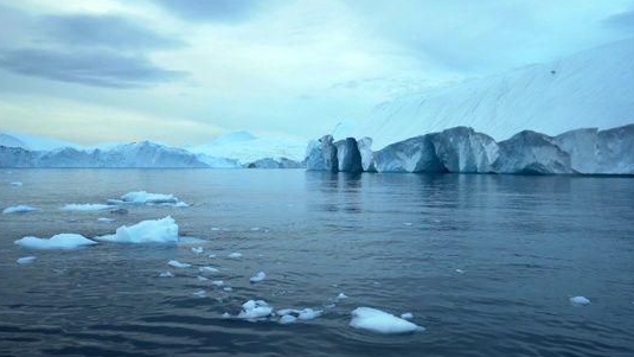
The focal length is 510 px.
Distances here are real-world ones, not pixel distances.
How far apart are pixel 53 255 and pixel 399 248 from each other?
6.73m

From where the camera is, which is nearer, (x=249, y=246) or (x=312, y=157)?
(x=249, y=246)

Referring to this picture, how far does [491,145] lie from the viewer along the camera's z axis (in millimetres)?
44803

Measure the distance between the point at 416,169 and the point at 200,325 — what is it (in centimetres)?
5011

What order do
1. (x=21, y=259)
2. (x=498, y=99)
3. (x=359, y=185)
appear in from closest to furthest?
(x=21, y=259)
(x=359, y=185)
(x=498, y=99)

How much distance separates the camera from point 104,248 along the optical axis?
33.9 feet

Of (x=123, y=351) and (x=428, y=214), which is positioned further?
(x=428, y=214)

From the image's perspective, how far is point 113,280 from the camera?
7603mm

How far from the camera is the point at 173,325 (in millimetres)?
5606

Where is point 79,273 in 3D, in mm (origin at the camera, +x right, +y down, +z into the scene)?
(-3781, 1513, 8050)

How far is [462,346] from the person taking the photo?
504 centimetres

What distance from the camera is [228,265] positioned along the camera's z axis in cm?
880

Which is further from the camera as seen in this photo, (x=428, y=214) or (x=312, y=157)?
(x=312, y=157)

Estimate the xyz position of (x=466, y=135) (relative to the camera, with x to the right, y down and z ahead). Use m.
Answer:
(13.45, -3.83, 46.35)

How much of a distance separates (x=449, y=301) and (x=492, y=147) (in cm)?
4087

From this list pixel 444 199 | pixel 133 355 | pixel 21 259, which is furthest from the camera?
pixel 444 199

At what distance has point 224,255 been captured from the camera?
967cm

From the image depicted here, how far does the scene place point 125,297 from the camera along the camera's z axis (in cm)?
669

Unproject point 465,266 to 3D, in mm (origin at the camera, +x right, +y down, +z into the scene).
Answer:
(2540, 1506, 8785)

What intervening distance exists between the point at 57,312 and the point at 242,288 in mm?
2352

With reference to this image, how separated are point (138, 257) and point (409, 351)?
617cm

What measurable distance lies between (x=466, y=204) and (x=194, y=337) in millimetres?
16489

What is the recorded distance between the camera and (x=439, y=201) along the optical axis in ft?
72.2
